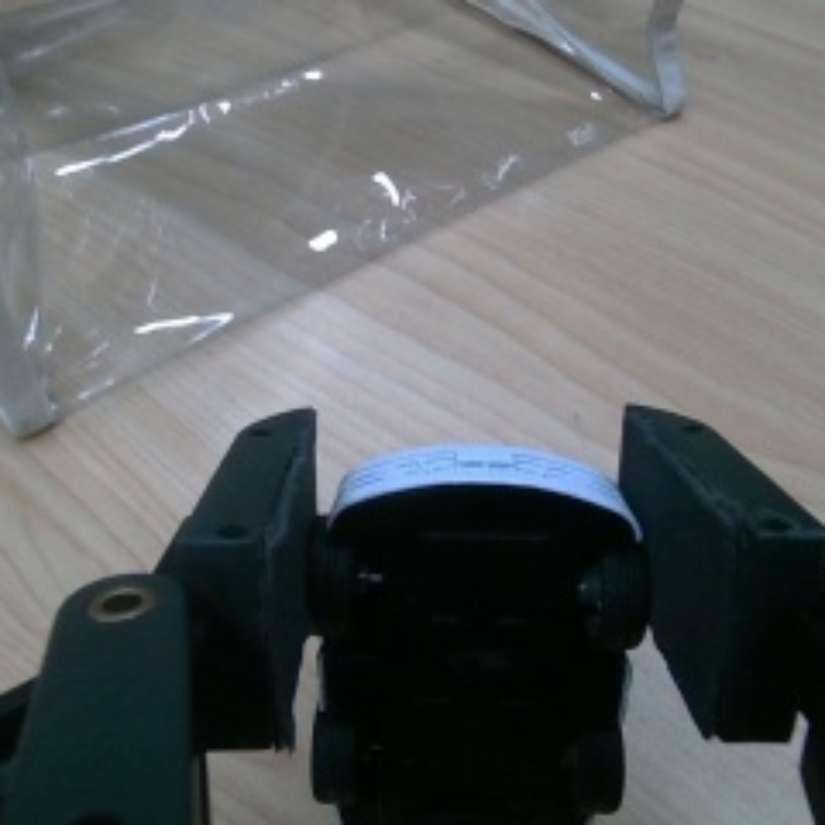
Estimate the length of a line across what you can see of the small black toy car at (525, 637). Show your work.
True span: about 3.6 cm
Endpoints: (322, 631), (638, 641)
Span in pixels = sqrt((638 - 322)^2 + (641 - 631)^2) = 316 px
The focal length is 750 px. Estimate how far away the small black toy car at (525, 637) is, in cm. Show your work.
Distance from the camera = focal length * true span / span in pixels = 750 * 3.6 / 316 = 8.5 cm
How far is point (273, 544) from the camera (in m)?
0.070
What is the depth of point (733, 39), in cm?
31.6
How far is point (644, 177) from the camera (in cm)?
25.6
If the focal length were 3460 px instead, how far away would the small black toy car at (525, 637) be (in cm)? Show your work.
Distance from the camera = focal length * true span / span in pixels = 3460 * 3.6 / 316 = 39.4 cm
